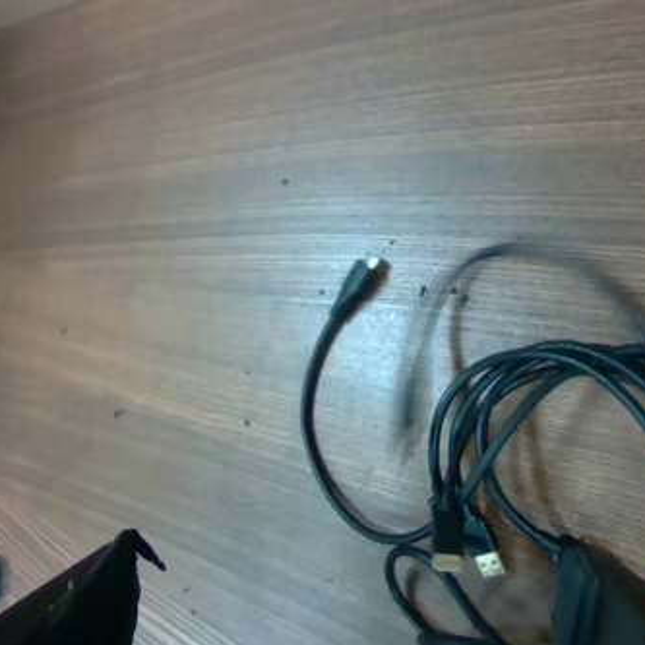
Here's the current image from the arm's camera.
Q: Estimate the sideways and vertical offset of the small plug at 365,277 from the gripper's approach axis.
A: 0.004 m to the right, then 0.051 m down
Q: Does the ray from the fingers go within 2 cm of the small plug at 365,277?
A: no
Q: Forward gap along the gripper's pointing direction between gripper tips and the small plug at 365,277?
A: approx. 0.298 m
